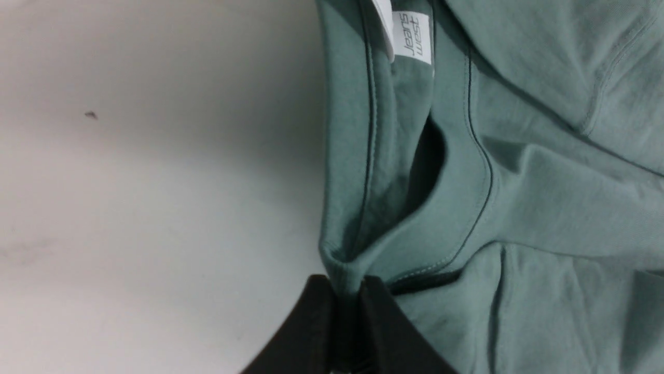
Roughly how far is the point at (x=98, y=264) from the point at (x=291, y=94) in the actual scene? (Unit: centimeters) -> 9.5 cm
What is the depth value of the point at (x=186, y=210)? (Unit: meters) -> 0.176 m
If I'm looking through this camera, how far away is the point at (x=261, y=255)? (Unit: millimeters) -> 186 mm
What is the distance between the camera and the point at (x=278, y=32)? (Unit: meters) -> 0.186 m
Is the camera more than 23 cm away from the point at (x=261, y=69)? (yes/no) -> no
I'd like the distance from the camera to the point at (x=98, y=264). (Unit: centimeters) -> 16.7 cm
